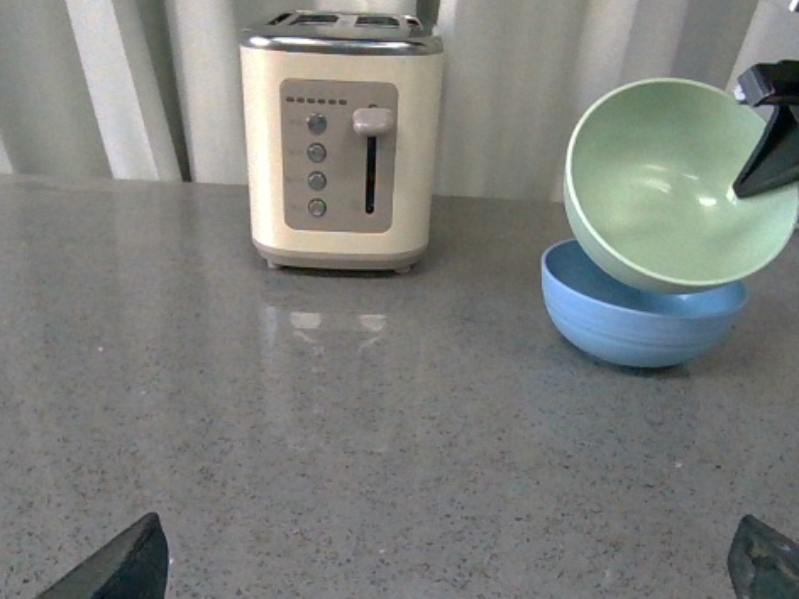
The side of the gripper that the cream toaster is on is the left.
Measured from the fingertips, the green bowl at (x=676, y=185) is 44.6 cm away.
Counting only the direction the gripper points, the cream toaster is ahead of the jaw tips by 44.5 cm.
